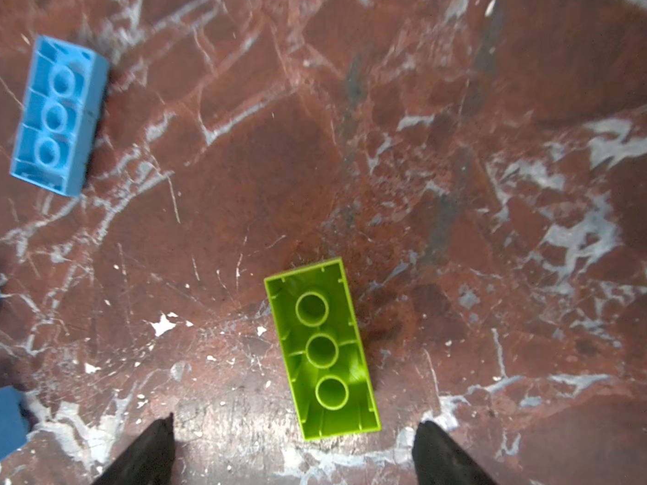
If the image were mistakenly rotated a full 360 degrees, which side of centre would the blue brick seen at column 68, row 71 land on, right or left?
Left.
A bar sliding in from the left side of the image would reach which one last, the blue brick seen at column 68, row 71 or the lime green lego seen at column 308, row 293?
The lime green lego.
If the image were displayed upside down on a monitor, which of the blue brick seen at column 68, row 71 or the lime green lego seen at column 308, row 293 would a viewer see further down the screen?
The blue brick.
